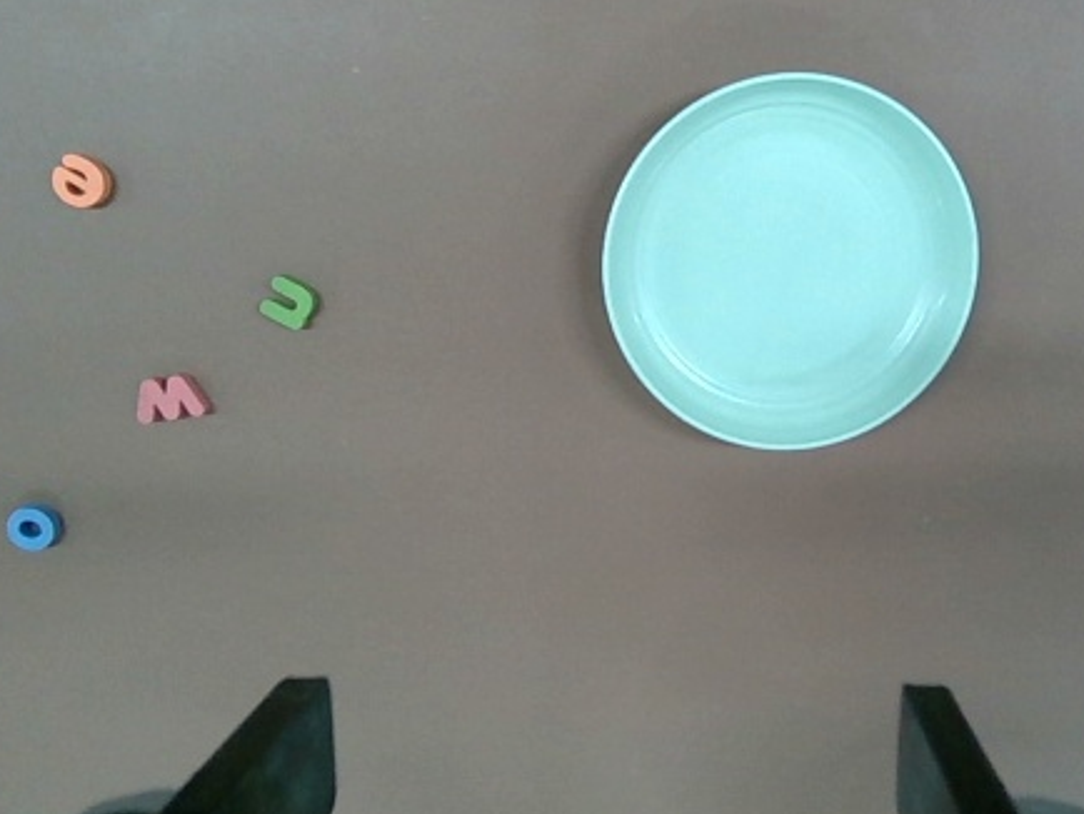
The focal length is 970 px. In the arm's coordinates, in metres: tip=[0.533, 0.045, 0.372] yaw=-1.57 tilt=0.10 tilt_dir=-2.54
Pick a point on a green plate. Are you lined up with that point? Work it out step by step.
Green plate: at (790, 260)
Spot straight below the gripper: (621, 337)
Offset right in the picture ≈ 0.093 m
Offset up in the picture ≈ 0.037 m
Picture right, in the arm's axes = (cos(yaw), sin(yaw)) = (cos(-1.57), sin(-1.57)) = (0.001, -1.000)
Picture up, in the arm's axes = (-sin(yaw), cos(yaw)) = (1.000, 0.001)
Move = offset right × picture right + offset up × picture up = 0.093 × (0.001, -1.000) + 0.037 × (1.000, 0.001) = (0.037, -0.093) m
Target = tip + move = (0.533, 0.045) + (0.037, -0.093) = (0.570, -0.048) m
Length of the move = √(0.037² + (-0.093)²) = 0.100 m
Lined up (within 0.02 m)? 0.100 ≥ 0.02, so no
